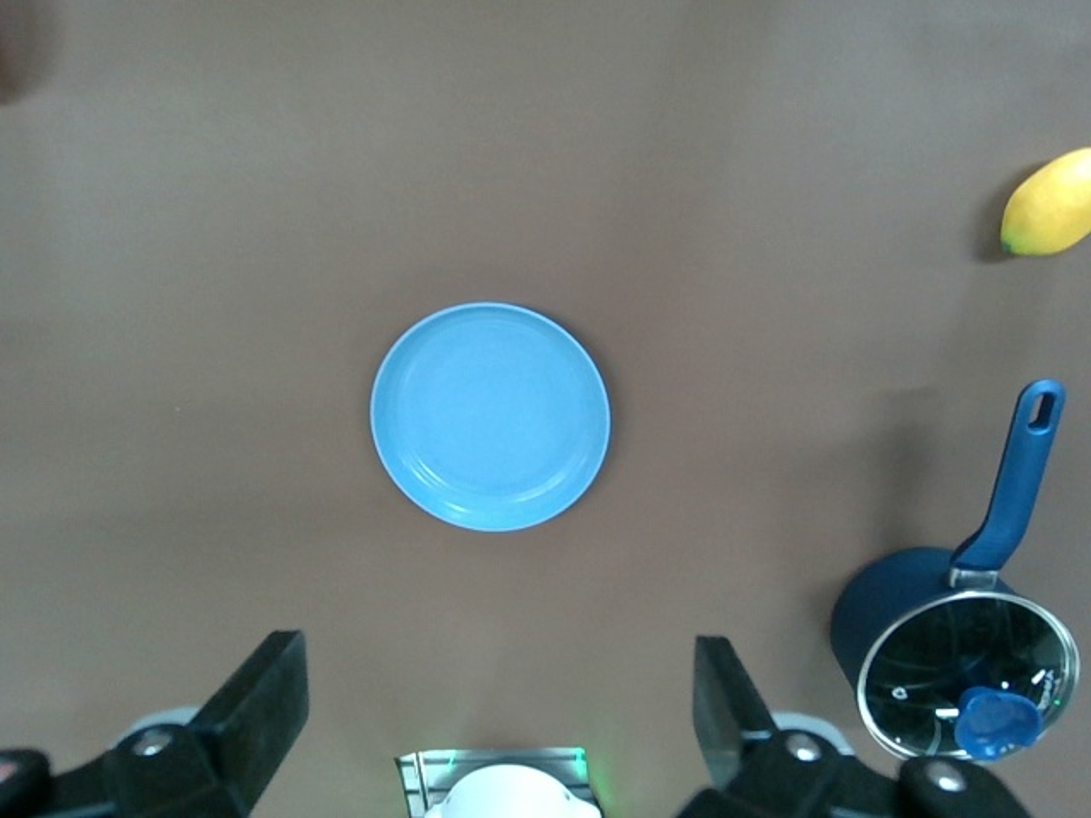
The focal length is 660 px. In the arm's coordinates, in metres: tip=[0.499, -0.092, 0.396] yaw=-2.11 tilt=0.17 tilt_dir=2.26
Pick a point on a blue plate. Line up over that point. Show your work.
Blue plate: pixel (490, 416)
Spot straight below the gripper: (558, 353)
Gap right in the picture ~ -0.058 m
Gap up in the picture ~ -0.055 m
Picture right, in the arm's axes = (cos(yaw), sin(yaw)) = (cos(-2.11), sin(-2.11)) = (-0.513, -0.858)
Picture up, in the arm's axes = (-sin(yaw), cos(yaw)) = (0.858, -0.513)
Move = gap right * picture right + gap up * picture up = -0.058 * (-0.513, -0.858) + (-0.055) * (0.858, -0.513) = (-0.017, 0.078) m
Goal = tip + move = (0.499, -0.092) + (-0.017, 0.078) = (0.482, -0.014) m
Length of the move = sqrt((-0.017)**2 + 0.078**2) = 0.080 m
Lined up before moving (within 0.02 m)? 0.080 >= 0.02, so no
